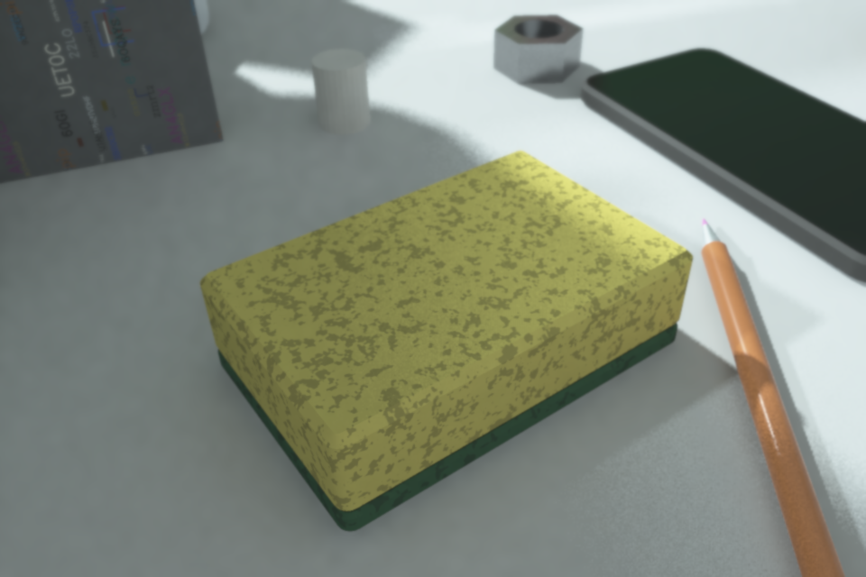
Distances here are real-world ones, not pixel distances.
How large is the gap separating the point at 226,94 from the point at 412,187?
0.109 m

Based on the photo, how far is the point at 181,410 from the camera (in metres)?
0.195

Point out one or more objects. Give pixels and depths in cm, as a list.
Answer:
- sponge [440, 326]: 17.3 cm

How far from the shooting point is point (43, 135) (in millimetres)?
275

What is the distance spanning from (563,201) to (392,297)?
0.057 meters

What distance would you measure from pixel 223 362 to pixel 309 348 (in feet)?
0.142

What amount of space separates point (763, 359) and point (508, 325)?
0.068 m

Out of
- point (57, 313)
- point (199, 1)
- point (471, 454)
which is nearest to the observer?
point (471, 454)

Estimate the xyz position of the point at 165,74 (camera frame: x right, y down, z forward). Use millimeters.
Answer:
(-92, -74, 278)

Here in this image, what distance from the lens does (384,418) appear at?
6.06 inches

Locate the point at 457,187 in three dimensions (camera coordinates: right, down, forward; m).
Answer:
(0.007, -0.027, 0.216)

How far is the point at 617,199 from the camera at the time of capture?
263 millimetres

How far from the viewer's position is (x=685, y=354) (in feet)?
0.675

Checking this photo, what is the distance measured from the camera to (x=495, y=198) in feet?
0.694

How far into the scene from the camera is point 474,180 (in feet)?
0.718

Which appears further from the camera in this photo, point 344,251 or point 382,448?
point 344,251

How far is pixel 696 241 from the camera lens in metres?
0.244

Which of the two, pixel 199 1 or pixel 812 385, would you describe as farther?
pixel 199 1
